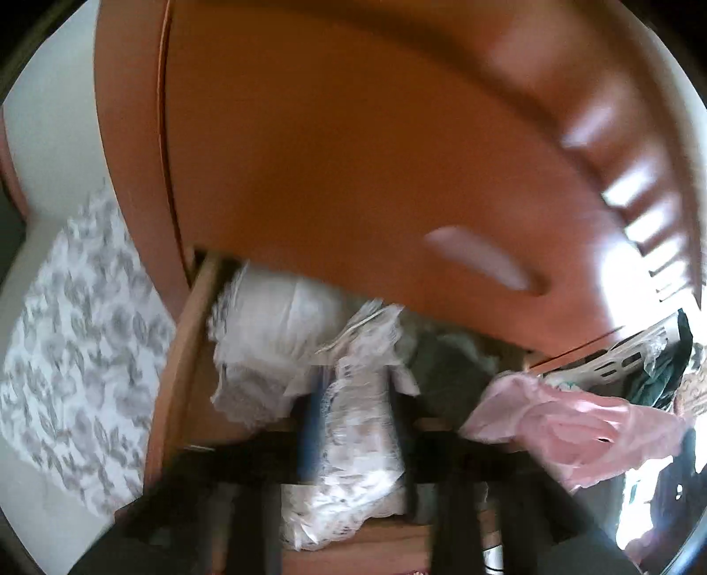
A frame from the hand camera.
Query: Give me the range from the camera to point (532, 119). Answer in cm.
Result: 6.5 centimetres
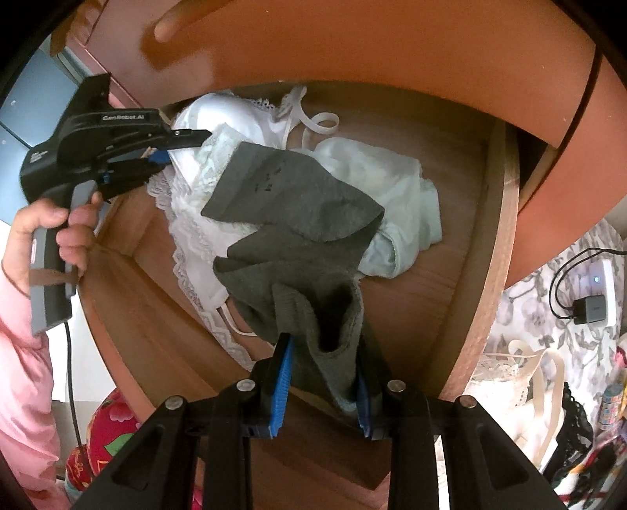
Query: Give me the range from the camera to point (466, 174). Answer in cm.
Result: 16.4 centimetres
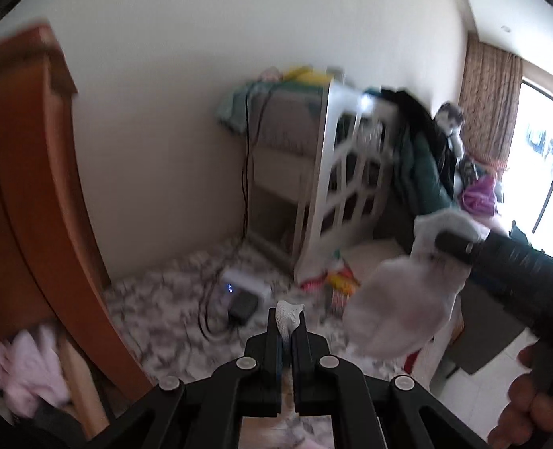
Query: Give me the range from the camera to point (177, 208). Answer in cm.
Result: 60.5 centimetres
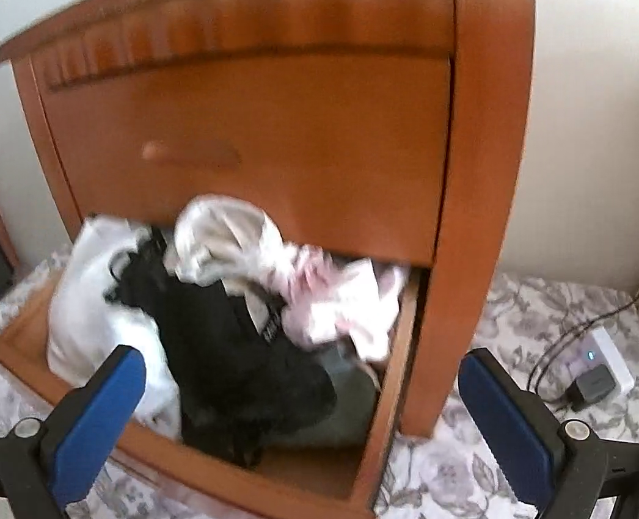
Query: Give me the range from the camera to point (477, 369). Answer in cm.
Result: 10.0 centimetres
